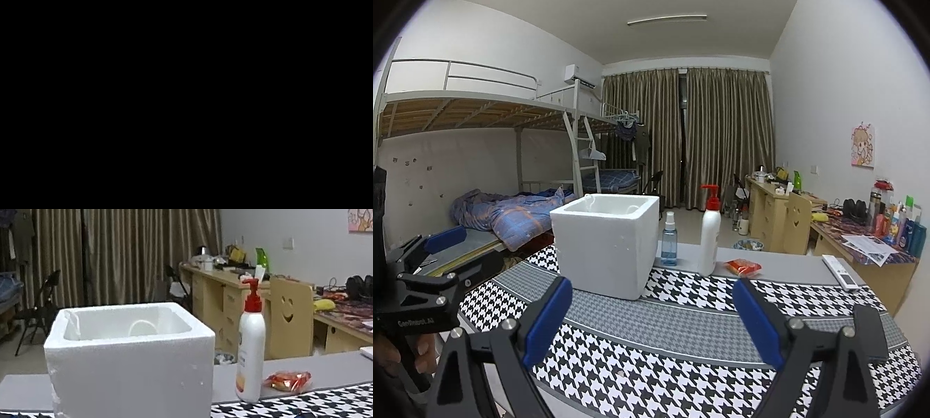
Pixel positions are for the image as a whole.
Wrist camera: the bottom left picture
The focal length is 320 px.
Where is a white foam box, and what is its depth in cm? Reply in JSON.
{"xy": [130, 389], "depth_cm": 31.6}
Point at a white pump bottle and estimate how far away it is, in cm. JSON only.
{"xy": [250, 348], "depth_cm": 47.3}
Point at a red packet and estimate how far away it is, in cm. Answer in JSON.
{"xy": [286, 380], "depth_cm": 52.3}
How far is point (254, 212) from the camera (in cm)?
285.7
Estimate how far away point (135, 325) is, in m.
0.466
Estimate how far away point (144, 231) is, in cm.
381.6
